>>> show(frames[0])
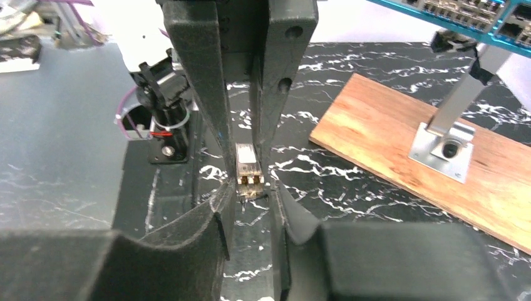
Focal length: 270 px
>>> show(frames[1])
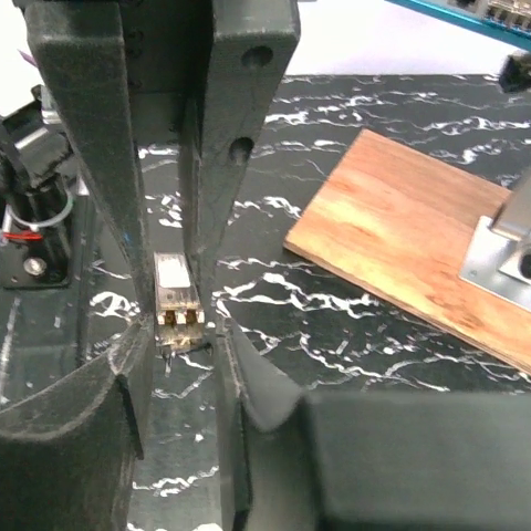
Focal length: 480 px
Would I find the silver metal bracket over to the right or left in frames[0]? right
